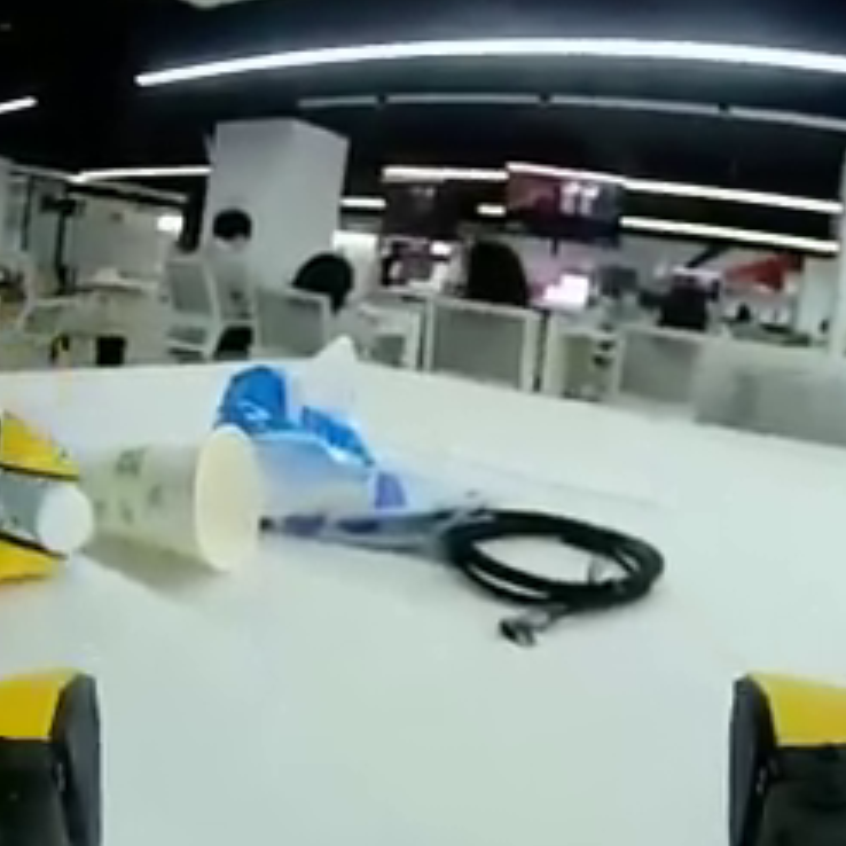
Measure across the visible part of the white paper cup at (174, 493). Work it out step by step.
Physical size ≈ 6.0 cm
Edges: (164, 446), (189, 561)
Apparent size = √((189 − 164)² + (561 − 446)²) = 118 px
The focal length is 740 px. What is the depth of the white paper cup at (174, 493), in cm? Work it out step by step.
Distance from the camera = focal length × physical size ÷ apparent size = 740 × 6.0 ÷ 118 = 37.6 cm
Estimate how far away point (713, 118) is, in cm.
442.2
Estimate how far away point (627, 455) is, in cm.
81.6
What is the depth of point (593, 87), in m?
4.446
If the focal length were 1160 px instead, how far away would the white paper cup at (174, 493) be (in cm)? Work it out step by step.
Distance from the camera = focal length × physical size ÷ apparent size = 1160 × 6.0 ÷ 118 = 59.0 cm
